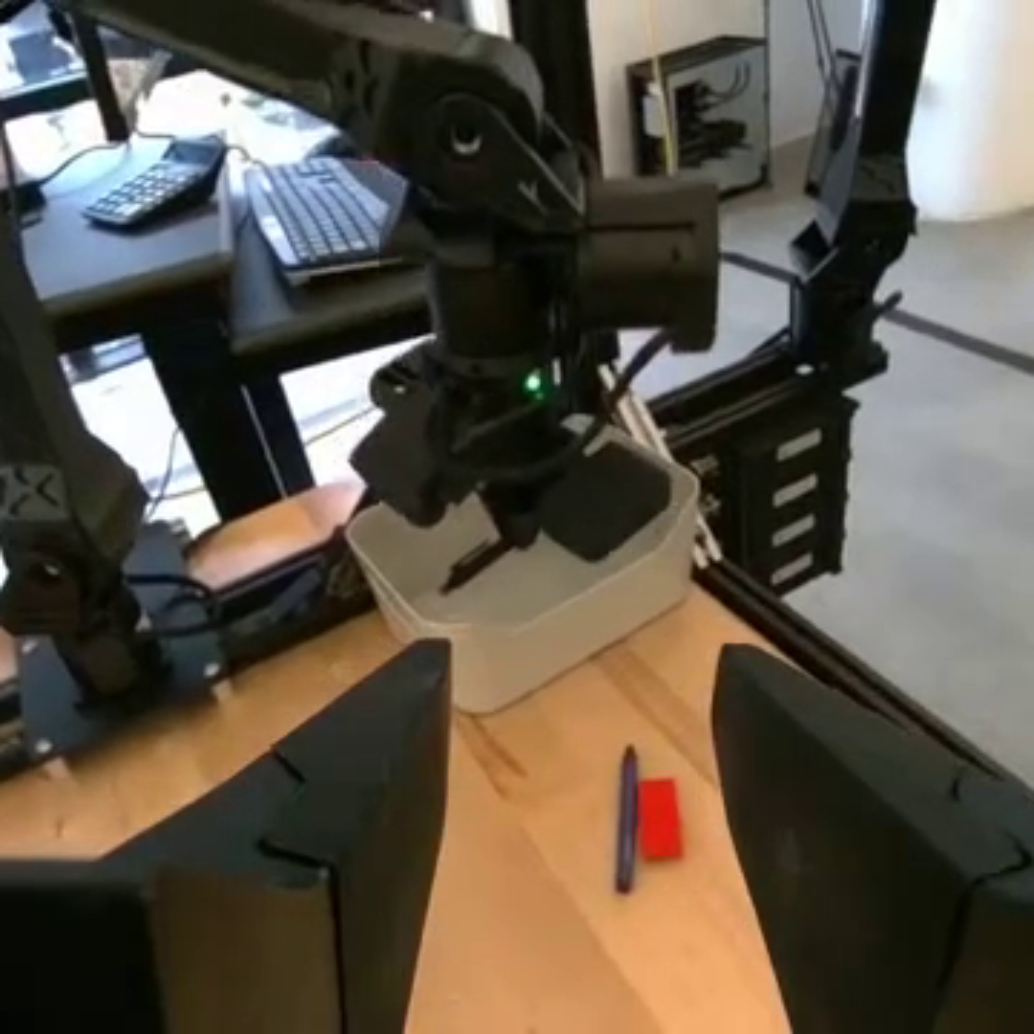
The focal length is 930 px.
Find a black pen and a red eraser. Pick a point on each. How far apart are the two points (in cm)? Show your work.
Black pen: at (630, 765), depth ~ 50.3 cm
Red eraser: at (662, 845), depth ~ 46.2 cm
Gap across the image ~ 3.1 cm
Depth gap = 50.3 - 46.2 = 4.1 cm
Distance = sqrt(gap across the image**2 + depth gap**2) = sqrt(3.1**2 + 4.1**2) = 5.1 cm
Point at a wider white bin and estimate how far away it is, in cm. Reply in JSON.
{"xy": [509, 636], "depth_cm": 52.5}
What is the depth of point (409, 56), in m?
0.354
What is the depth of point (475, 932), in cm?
44.3
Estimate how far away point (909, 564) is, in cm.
177.3
